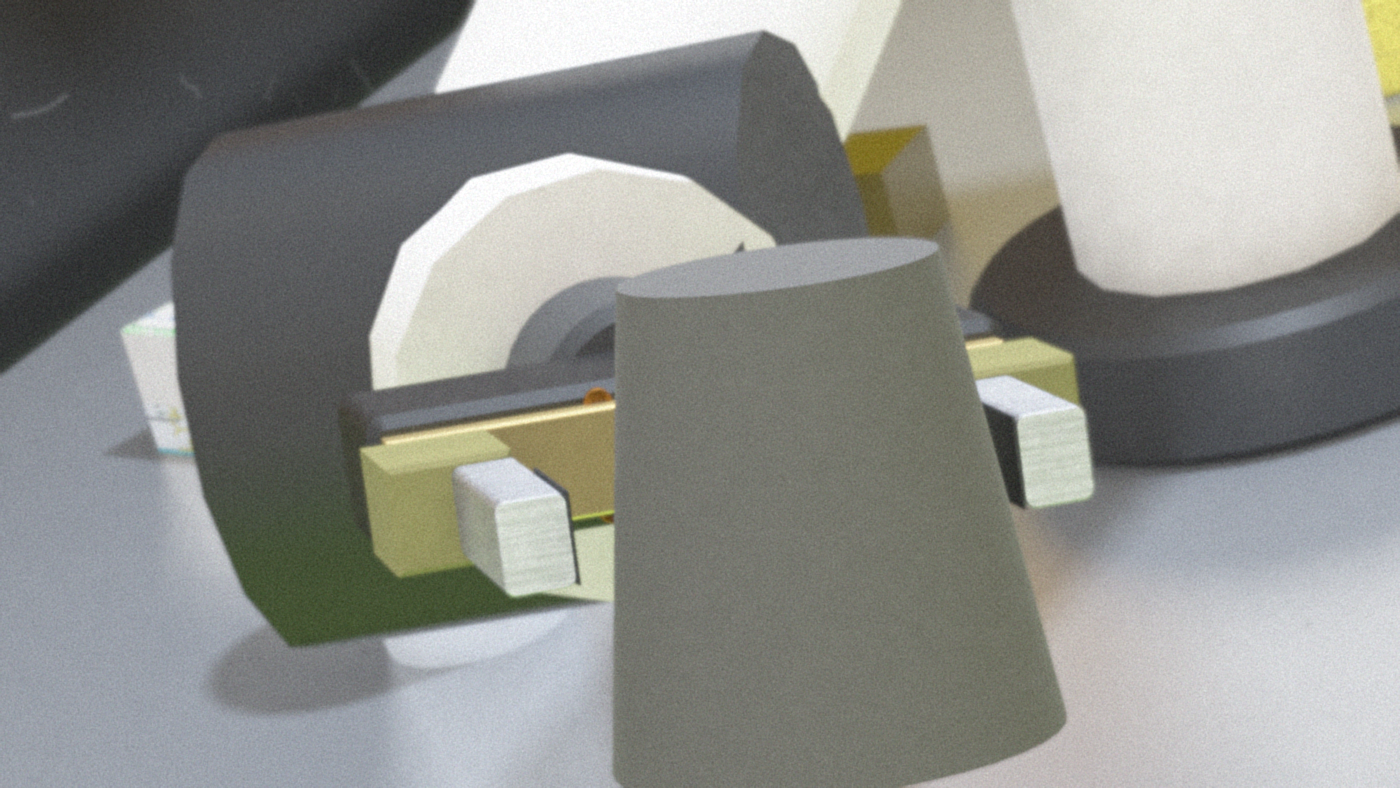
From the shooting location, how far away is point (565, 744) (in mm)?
1219

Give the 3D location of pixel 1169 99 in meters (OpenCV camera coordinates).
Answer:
(0.114, -0.071, 1.267)

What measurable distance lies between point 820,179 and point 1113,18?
0.213 metres

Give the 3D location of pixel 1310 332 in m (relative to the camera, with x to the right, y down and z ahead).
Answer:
(0.146, -0.015, 1.256)

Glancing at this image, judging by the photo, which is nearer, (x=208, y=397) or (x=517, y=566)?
(x=517, y=566)

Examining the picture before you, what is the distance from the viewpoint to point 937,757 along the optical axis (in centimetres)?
81.6

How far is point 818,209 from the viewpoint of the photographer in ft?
3.490

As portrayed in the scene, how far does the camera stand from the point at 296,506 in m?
1.032

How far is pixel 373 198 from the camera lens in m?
1.032

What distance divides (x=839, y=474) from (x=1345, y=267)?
0.484 m

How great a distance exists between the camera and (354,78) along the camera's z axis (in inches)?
71.10

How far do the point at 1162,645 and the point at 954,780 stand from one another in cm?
6.8

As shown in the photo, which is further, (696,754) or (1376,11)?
(1376,11)

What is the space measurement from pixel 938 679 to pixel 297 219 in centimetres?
26.0

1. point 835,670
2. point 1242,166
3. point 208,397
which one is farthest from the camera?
point 1242,166

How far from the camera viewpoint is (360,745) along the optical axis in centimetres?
125.0

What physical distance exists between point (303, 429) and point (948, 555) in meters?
0.238

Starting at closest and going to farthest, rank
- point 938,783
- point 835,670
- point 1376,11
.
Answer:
point 835,670, point 938,783, point 1376,11

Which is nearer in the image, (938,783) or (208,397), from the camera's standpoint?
(208,397)

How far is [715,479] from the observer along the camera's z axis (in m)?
0.816

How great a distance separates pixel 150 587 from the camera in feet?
4.546

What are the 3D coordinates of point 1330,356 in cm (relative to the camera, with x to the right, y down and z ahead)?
(15.1, -0.9, 125.8)

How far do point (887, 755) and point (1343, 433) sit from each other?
0.474 m
